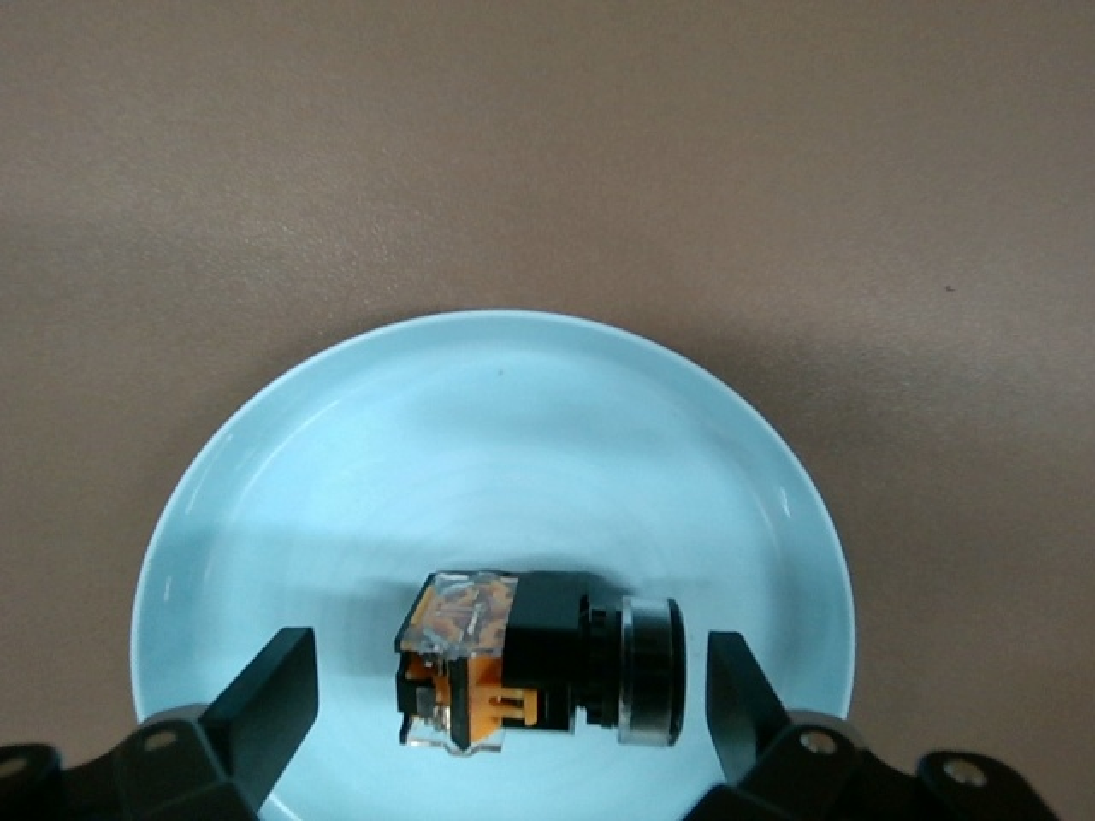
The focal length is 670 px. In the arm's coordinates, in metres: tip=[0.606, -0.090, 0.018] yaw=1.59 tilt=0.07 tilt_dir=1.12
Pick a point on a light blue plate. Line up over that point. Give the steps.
Light blue plate: pixel (515, 440)
Spot straight below the gripper: (511, 668)
Gap right in the image ≈ 0.003 m
Gap up in the image ≈ 0.056 m
Image right, in the arm's axes = (cos(yaw), sin(yaw)) = (cos(1.59), sin(1.59)) = (-0.019, 1.000)
Image up, in the arm's axes = (-sin(yaw), cos(yaw)) = (-1.000, -0.019)
Move = gap right × image right + gap up × image up = 0.003 × (-0.019, 1.000) + 0.056 × (-1.000, -0.019) = (-0.056, 0.002) m
Goal = tip + move = (0.606, -0.090) + (-0.056, 0.002) = (0.550, -0.088) m
Length of the move = √((-0.056)² + 0.002²) = 0.056 m
Already lined up (within 0.02 m)? 0.056 ≥ 0.02, so no
